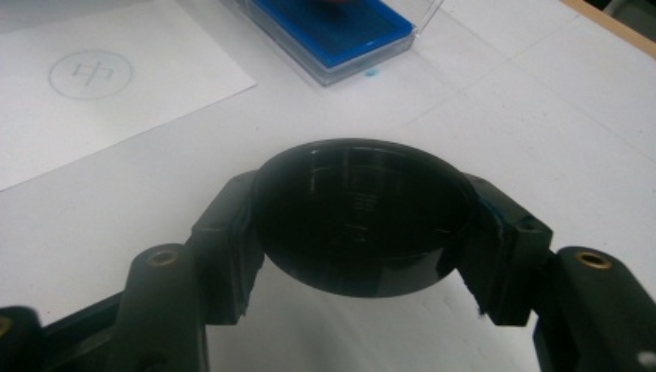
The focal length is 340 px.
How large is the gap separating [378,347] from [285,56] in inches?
7.03

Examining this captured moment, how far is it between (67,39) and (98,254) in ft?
0.461

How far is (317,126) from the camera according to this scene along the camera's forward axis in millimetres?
192

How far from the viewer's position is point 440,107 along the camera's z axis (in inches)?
8.67

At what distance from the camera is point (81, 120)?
0.545 feet

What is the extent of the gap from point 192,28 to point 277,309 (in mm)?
186

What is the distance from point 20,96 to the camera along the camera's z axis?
16.7 centimetres

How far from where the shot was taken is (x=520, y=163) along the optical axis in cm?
20.6

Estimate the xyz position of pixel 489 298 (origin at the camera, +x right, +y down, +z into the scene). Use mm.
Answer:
(37, 26, 77)

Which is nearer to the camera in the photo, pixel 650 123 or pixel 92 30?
pixel 92 30

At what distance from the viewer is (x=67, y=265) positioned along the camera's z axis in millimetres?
130

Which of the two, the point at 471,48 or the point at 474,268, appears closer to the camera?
the point at 474,268

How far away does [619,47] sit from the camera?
313mm

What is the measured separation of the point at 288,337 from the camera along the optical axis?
0.130 m

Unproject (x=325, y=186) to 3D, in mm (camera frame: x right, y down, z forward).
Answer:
(0, 0, 88)

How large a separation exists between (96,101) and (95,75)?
0.067 feet

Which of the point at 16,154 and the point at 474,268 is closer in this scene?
the point at 474,268

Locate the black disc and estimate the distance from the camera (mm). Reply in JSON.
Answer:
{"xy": [364, 217], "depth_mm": 87}
